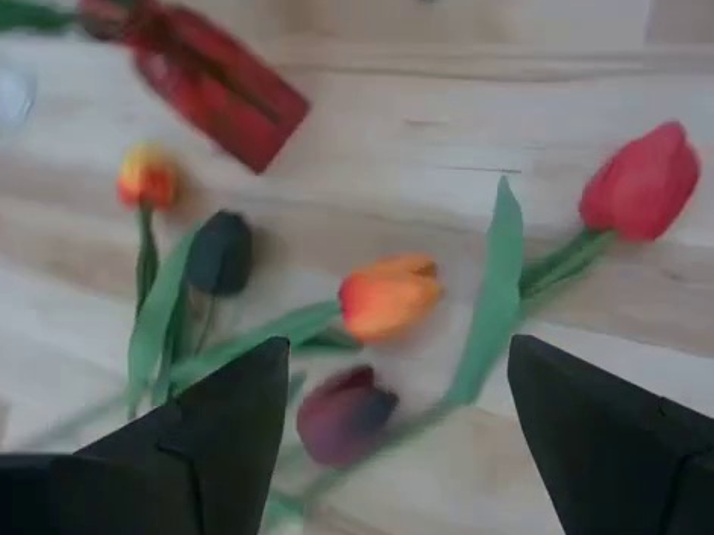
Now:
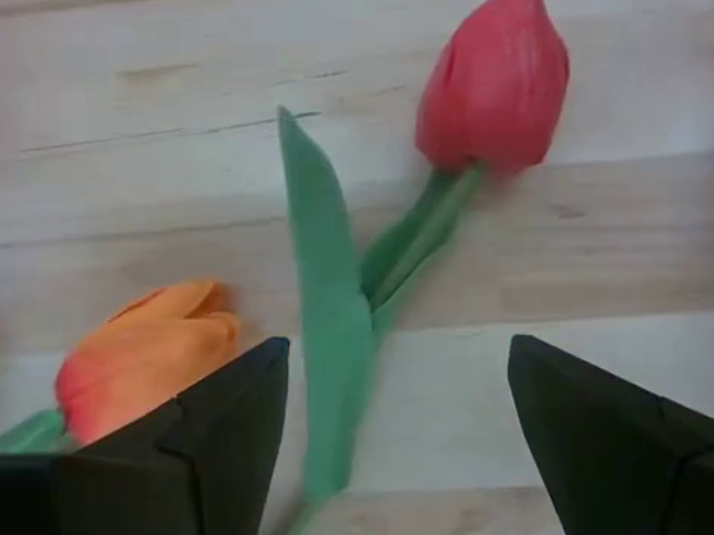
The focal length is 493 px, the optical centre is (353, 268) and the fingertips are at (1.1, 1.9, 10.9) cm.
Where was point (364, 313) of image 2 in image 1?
[516, 299]
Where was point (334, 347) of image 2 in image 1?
[492, 314]
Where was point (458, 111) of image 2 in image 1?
[607, 197]
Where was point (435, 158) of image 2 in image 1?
[587, 222]
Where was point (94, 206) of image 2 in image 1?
[369, 196]
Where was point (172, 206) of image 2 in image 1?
[414, 208]
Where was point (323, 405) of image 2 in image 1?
[475, 345]
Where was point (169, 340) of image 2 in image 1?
[406, 284]
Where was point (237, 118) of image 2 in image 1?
[467, 164]
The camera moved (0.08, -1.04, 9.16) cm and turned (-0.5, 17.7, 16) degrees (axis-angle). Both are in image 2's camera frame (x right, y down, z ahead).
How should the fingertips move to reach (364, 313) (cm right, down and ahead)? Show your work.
Match in image 1: (516, 299)
Lens distortion: small
With the camera's turn undone = (516, 299) rotated by (0.5, -17.7, -16) degrees = (361, 270)
Disparity in y = 270 - 313 = -43 px
Pixels from centre = 270 - 268 = 2 px
Depth = (focal length * move down - pixels from centre * move ahead) / disparity = (493 * (-1.04) - 2 * 9.16) / (-43) = (-512.72 - 18.32) / (-43) = -531.04 / (-43) = 12.3 cm
Right of the camera = (x - centre x) * depth / focal length = (364 - 353) * 12.3 / 493 = 0.3 cm
Down from the camera = (y - centre y) * depth / focal length = (313 - 268) * 12.3 / 493 = 1.1 cm
From the fingertips = (right, down, depth) - fingertips = (0.3, 1.1, 12.3) - (1.1, 1.9, 10.9) = (-0.8, -0.8, 1.4) cm
Between the fingers? no
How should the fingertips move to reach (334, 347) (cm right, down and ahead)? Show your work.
Match in image 1: (492, 314)
Lens distortion: small
With the camera's turn undone = (492, 314) rotated by (0.5, -17.7, -16) degrees = (344, 290)
Disparity in y = 290 - 347 = -57 px
Pixels from centre = 290 - 268 = 22 px
Depth = (focal length * move down - pixels from centre * move ahead) / disparity = (493 * (-1.04) - 22 * 9.16) / (-57) = (-512.72 - 201.52) / (-57) = -714.24 / (-57) = 12.5 cm
Right of the camera = (x - centre x) * depth / focal length = (334 - 353) * 12.5 / 493 = -0.5 cm
Down from the camera = (y - centre y) * depth / focal length = (347 - 268) * 12.5 / 493 = 2.0 cm
From the fingertips = (right, down, depth) - fingertips = (-0.5, 2.0, 12.5) - (1.1, 1.9, 10.9) = (-1.6, 0.1, 1.6) cm
Between the fingers? maybe
